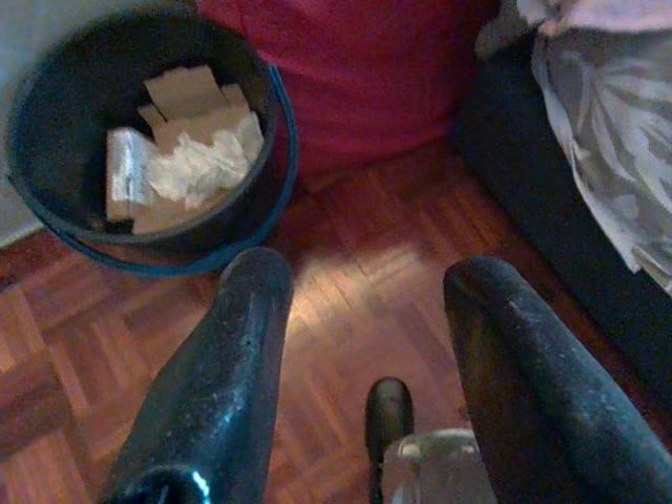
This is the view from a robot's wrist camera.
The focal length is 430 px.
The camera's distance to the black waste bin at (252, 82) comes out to 52.8 centimetres.
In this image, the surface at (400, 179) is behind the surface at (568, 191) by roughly 23.1 centimetres.
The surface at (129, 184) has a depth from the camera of 59.8 centimetres.
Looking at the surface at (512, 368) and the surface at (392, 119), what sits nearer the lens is the surface at (512, 368).
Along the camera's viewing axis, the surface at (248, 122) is 57.8 centimetres out.
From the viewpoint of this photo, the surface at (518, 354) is 6.7 centimetres away.
